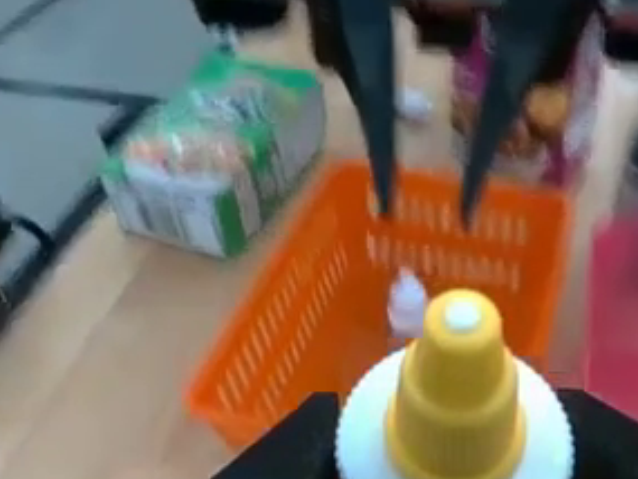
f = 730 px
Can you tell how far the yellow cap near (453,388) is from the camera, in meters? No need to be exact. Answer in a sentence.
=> The yellow cap near (453,388) has a depth from the camera of 0.07 meters.
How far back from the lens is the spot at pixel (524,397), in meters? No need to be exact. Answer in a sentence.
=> The range from the camera to the spot at pixel (524,397) is 0.09 meters.
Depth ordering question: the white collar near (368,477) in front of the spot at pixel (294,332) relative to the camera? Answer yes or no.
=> Yes.
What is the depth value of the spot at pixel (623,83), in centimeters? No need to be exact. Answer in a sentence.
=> The spot at pixel (623,83) is at a depth of 49 centimeters.
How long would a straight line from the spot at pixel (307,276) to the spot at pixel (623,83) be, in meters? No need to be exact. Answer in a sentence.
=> The distance of the spot at pixel (307,276) from the spot at pixel (623,83) is about 0.30 meters.
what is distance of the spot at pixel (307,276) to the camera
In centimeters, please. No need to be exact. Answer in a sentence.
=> Along the camera's viewing axis, the spot at pixel (307,276) is 32 centimeters out.
